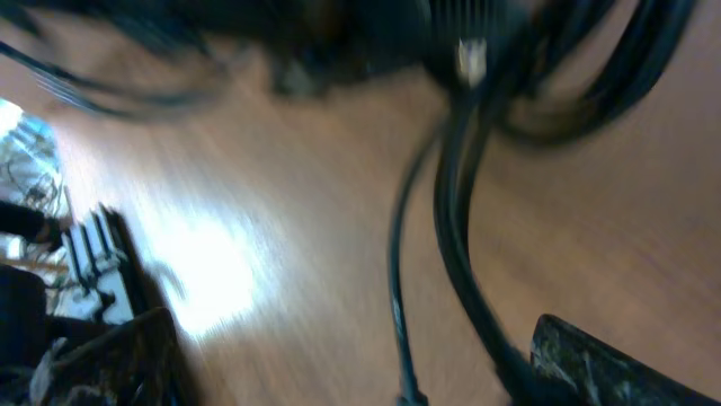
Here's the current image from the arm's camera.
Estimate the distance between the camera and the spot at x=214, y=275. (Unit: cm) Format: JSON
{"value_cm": 35.1}

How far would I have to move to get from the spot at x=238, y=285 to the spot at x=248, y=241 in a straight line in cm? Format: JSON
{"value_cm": 4.2}

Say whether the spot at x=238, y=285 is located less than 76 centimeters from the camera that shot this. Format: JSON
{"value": true}

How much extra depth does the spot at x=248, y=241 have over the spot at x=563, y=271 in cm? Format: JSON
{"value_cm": 11.0}

